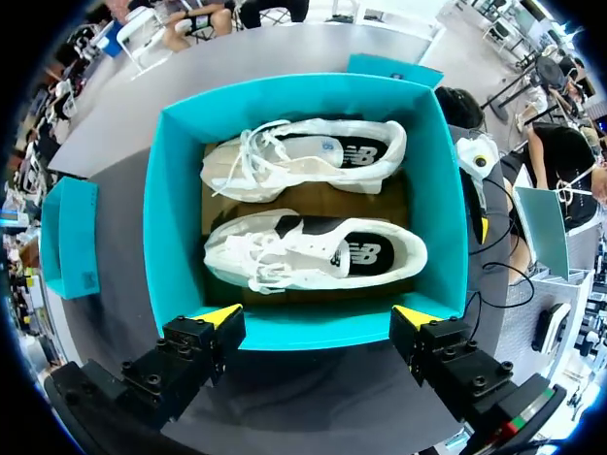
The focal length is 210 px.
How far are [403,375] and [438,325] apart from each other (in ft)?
1.23

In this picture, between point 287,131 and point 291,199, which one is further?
point 291,199

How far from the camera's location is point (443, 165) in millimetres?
202

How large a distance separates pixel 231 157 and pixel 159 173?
0.333 feet

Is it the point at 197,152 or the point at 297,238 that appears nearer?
the point at 297,238

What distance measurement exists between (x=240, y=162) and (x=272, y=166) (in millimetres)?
54

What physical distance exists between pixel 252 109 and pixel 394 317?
293mm

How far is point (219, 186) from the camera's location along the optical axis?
0.879ft

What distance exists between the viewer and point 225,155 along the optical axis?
0.25 m

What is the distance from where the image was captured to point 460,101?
0.67m

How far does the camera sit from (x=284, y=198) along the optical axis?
1.054 feet

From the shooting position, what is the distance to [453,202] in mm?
192

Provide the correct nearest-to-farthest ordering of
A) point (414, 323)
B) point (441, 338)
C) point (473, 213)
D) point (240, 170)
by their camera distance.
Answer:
point (441, 338) → point (414, 323) → point (240, 170) → point (473, 213)

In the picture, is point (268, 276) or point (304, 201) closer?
point (268, 276)

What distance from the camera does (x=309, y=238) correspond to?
22.2 centimetres

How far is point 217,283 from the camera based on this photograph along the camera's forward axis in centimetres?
31.5

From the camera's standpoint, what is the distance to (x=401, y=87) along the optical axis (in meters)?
0.20

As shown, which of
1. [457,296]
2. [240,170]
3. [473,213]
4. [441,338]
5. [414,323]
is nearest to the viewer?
[441,338]

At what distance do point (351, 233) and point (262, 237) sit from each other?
11.8 cm

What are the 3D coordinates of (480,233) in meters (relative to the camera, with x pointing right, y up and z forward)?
(0.319, -0.007, 0.268)

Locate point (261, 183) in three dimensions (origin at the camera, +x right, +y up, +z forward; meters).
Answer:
(-0.054, 0.057, 0.257)

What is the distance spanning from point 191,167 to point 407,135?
35.7cm

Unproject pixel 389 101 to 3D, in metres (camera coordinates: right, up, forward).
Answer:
(0.118, 0.181, 0.231)
